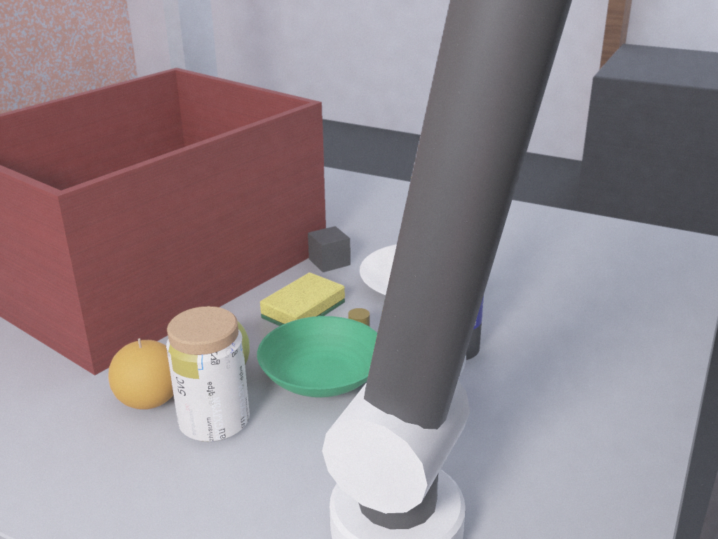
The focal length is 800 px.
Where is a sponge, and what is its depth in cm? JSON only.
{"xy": [303, 300], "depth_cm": 99.6}
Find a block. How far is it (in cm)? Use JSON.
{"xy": [329, 248], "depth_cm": 109.7}
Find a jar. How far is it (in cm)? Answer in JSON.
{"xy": [207, 373], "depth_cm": 75.6}
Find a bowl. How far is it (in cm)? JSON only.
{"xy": [318, 355], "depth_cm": 92.7}
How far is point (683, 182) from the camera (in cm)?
247.9
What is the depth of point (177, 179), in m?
0.913
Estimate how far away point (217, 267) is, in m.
1.006
